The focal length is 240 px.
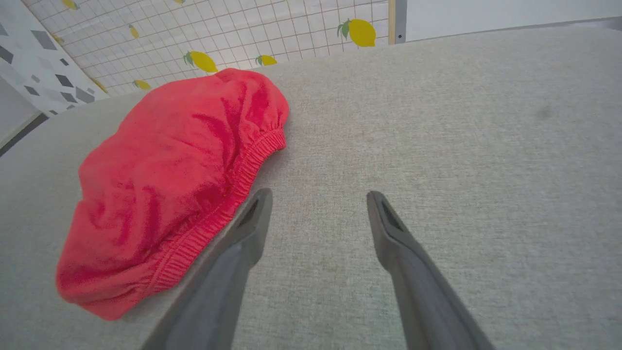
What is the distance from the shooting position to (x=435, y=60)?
0.275 m

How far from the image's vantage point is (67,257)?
137mm

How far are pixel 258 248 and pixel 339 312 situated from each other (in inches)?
3.06

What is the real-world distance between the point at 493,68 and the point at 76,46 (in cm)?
134.3

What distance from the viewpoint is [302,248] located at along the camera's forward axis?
16.0 centimetres

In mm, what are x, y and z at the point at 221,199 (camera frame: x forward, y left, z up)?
(179, 67, -19)

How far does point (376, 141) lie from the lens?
0.666ft

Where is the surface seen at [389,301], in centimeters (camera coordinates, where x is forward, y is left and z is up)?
(13.1, -4.3, -7.0)

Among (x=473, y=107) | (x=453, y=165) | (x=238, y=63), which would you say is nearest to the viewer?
(x=453, y=165)

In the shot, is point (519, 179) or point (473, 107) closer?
point (519, 179)

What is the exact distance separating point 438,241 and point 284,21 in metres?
0.817

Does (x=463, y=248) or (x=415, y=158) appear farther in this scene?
(x=415, y=158)

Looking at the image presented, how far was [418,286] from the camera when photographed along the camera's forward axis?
6.6 centimetres

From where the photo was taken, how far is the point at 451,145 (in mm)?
185

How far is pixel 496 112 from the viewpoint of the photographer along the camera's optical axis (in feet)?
0.651

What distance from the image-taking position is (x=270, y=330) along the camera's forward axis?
0.137 m

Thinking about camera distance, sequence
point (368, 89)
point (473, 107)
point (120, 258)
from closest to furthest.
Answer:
1. point (120, 258)
2. point (473, 107)
3. point (368, 89)

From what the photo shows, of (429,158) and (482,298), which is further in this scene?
(429,158)

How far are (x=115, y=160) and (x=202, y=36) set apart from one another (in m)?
0.821

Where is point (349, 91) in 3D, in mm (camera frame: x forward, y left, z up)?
(262, -42, 91)

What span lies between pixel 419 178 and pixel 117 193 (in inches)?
8.15

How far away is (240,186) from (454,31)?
40.26 inches

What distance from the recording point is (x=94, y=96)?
1.073 metres
